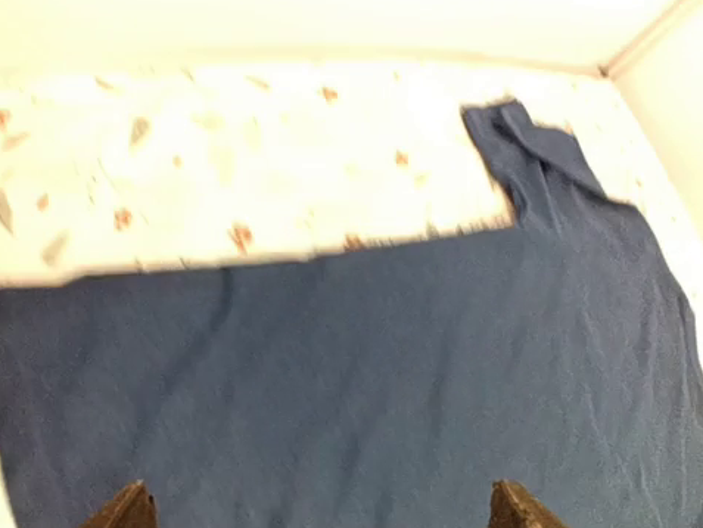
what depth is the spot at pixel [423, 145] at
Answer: 40.4cm
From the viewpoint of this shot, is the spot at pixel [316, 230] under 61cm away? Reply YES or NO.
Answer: YES
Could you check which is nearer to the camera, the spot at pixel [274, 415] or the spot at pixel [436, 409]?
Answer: the spot at pixel [274, 415]
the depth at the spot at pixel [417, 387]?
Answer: 31.1cm
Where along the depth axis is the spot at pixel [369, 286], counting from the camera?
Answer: 32.6cm
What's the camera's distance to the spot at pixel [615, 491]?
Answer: 35.0cm
